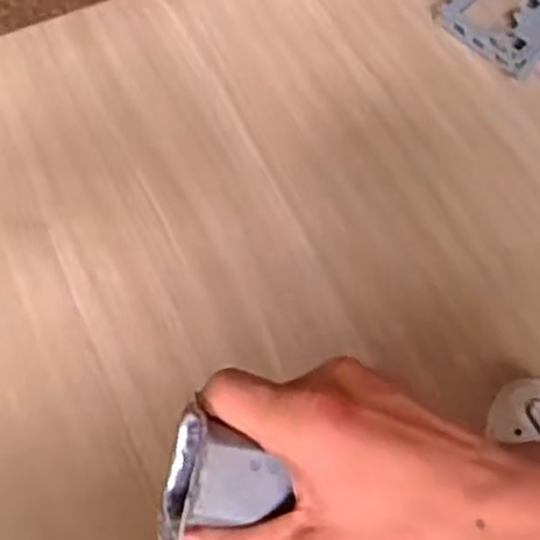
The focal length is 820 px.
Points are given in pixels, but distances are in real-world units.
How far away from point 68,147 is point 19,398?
0.274 m

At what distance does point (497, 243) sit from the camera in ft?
2.863

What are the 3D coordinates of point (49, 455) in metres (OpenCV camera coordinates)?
(-0.196, 0.163, 0.772)

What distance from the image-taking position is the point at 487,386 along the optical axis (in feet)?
2.641

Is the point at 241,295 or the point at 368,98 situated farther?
the point at 368,98

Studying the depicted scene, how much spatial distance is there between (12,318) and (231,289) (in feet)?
0.696

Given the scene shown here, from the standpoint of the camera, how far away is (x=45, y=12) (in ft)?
3.261

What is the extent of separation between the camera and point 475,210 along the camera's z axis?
0.892 metres

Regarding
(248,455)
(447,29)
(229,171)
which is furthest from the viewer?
(447,29)

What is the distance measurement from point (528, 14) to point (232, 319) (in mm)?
529

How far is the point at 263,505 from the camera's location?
0.329 metres

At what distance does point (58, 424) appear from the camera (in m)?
0.784

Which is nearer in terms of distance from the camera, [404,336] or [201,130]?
[404,336]

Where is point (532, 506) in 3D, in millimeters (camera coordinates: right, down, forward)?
(97, 86, 315)

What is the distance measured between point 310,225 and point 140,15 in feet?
1.142

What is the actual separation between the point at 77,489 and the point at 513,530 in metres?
0.527

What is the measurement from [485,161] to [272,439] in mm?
677

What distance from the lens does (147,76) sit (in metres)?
0.941

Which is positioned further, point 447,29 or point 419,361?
point 447,29

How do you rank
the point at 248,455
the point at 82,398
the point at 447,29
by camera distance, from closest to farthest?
the point at 248,455 < the point at 82,398 < the point at 447,29

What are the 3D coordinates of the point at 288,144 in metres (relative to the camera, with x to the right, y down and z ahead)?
(0.020, -0.139, 0.906)

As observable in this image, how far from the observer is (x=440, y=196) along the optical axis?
2.953 ft

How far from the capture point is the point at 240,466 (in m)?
0.326
